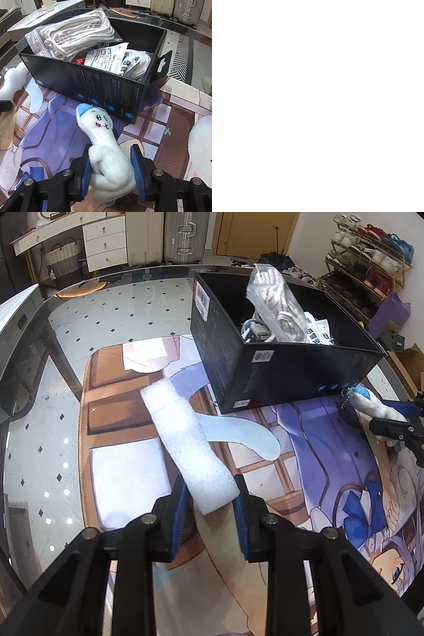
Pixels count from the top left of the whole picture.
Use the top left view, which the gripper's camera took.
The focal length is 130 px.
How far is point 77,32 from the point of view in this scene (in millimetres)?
151

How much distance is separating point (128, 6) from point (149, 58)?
1889 mm

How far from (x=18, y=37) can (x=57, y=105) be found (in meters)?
1.12

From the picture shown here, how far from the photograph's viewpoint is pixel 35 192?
5.9 cm

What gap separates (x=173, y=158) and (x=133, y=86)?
9.8cm

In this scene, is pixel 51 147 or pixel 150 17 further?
pixel 150 17

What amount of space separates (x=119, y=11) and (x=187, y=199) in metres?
0.52

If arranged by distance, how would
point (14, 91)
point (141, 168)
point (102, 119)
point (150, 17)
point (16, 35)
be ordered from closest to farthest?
point (141, 168) < point (102, 119) < point (14, 91) < point (150, 17) < point (16, 35)

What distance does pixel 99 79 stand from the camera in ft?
0.38

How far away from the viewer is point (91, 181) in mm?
94

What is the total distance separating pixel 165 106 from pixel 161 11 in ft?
5.74

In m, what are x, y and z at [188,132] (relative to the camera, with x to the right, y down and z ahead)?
(0.107, 0.033, 0.143)

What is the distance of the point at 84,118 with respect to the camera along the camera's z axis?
115 mm

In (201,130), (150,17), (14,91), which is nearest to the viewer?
(201,130)

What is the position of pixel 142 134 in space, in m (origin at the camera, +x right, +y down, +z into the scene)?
(0.044, 0.033, 0.149)

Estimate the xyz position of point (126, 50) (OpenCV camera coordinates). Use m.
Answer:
(0.028, -0.080, 0.175)

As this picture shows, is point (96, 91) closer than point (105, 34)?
Yes

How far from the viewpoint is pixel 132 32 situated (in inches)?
6.83

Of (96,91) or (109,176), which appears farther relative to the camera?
(96,91)

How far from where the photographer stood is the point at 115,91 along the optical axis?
0.12 m

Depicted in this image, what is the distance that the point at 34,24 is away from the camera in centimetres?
67.7

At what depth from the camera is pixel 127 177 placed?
3.47 inches

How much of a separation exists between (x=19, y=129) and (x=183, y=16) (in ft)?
6.00
